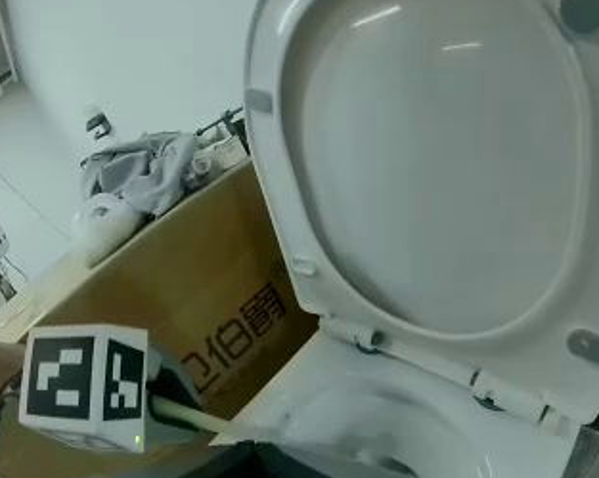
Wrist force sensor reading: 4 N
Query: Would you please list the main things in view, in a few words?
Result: Toilet, cardboard box, grey cloth, marker cube
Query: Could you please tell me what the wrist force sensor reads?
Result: The wrist force sensor reads 4 N.
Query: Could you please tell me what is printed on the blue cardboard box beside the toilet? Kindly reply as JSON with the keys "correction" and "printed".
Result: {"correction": "The cardboard box is brown, not blue.", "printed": "dark Chinese characters"}
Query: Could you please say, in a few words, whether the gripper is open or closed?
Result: Can't tell from this view
Query: The bowl at pixel (408, 419) is how far from the camera? (in metres) Round it. Reply in plain English.
Result: I'd say 0.34 m.
